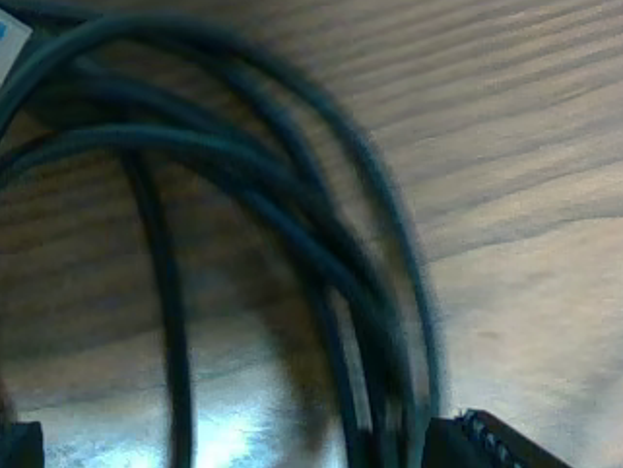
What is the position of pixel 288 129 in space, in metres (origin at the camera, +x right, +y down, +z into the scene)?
(-0.006, -0.023, 0.140)

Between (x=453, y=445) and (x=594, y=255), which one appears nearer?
(x=453, y=445)

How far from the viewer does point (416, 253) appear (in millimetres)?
148

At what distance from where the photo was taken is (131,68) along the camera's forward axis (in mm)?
134

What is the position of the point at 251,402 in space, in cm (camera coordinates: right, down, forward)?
(-1.4, 3.8, 14.0)

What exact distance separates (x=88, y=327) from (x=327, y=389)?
0.06 meters

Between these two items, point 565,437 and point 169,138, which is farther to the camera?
point 565,437

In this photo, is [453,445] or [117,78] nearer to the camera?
[453,445]

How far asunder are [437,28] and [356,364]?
0.261ft

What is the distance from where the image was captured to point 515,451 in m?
0.08

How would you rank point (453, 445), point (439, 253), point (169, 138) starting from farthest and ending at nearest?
point (439, 253) > point (169, 138) > point (453, 445)

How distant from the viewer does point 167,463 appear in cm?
13.6

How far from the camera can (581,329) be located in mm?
159

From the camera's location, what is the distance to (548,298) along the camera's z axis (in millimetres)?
157

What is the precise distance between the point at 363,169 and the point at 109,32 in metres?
0.06

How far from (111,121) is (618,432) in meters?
0.14

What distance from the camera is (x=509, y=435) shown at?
0.274 ft

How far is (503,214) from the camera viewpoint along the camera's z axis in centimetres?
15.4

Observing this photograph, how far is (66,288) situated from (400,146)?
8.1 centimetres

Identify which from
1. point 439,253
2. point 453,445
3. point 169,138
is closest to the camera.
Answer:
point 453,445

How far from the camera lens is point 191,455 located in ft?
0.45

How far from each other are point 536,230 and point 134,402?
10.1 cm

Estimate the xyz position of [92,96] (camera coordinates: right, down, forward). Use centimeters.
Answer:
(-4.6, -2.9, 12.6)
